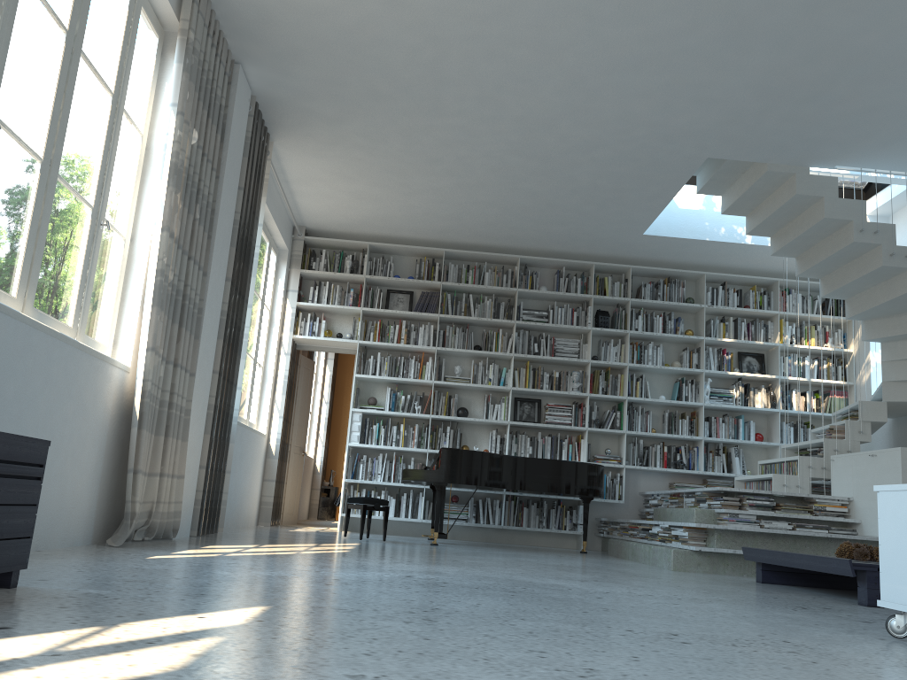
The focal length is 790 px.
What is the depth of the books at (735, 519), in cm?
630.4
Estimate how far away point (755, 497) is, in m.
6.479
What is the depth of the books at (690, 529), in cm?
589.0
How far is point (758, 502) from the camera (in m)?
6.433
